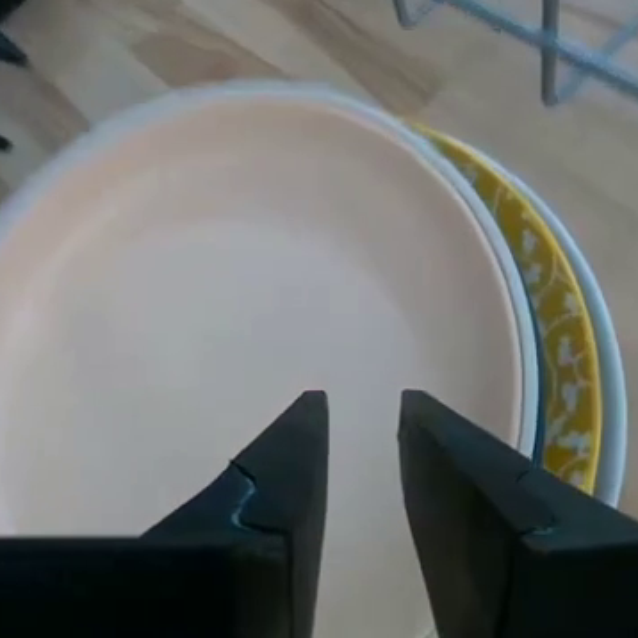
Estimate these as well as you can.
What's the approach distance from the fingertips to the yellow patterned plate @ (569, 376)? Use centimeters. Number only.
4
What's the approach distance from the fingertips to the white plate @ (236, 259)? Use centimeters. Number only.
9
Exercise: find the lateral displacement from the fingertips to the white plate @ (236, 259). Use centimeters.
left 4
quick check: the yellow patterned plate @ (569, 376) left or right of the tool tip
right
